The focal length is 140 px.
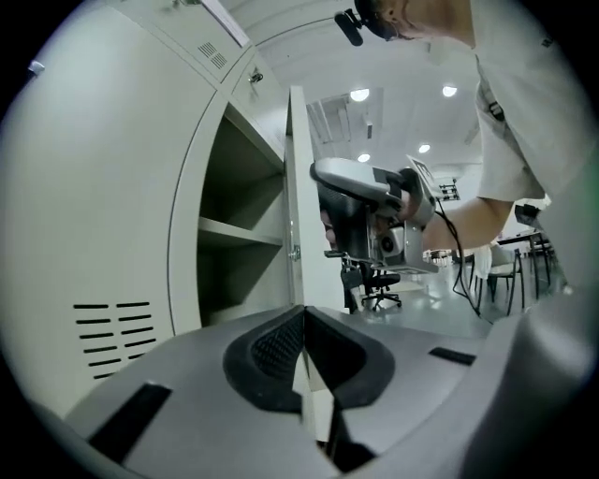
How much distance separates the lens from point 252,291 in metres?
0.48

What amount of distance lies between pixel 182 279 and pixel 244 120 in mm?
313

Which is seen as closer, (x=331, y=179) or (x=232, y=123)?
(x=331, y=179)

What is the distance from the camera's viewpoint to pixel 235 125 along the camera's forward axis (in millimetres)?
239

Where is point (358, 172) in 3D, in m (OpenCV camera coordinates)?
(0.056, -0.065, 0.127)

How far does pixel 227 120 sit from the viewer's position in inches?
8.66

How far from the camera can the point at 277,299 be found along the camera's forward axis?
0.43 metres

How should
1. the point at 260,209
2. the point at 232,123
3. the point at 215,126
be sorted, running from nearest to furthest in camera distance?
1. the point at 215,126
2. the point at 232,123
3. the point at 260,209

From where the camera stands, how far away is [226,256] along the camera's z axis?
0.53 meters

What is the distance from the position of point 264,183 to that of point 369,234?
43.0 centimetres

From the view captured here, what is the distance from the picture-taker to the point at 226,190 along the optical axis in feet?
1.68

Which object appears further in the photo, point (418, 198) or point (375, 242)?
point (375, 242)

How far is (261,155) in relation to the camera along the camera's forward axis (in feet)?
1.17

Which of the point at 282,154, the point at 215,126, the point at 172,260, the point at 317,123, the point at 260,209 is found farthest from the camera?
the point at 317,123

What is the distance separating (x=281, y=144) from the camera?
0.39 metres

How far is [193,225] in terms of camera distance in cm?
13.7

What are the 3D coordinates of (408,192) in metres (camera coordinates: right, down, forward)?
(0.124, -0.054, 0.139)

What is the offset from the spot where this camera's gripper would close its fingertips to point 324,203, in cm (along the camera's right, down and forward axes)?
(1.9, -9.6, 5.9)

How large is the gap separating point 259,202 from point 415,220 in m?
0.47

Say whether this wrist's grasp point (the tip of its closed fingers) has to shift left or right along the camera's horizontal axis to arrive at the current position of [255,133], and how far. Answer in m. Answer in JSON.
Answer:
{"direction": "left", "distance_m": 0.117}

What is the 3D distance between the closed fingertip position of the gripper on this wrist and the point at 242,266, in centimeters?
45.2

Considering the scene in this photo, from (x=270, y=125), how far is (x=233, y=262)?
48.6cm

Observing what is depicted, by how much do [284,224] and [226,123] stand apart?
316 millimetres

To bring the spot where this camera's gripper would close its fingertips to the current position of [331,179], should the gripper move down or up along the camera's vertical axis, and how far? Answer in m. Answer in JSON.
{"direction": "up", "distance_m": 0.111}

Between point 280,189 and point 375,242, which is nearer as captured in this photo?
point 375,242

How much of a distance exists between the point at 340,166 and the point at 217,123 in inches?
8.05

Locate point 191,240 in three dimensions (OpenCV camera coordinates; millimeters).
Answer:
(-128, 3, 139)
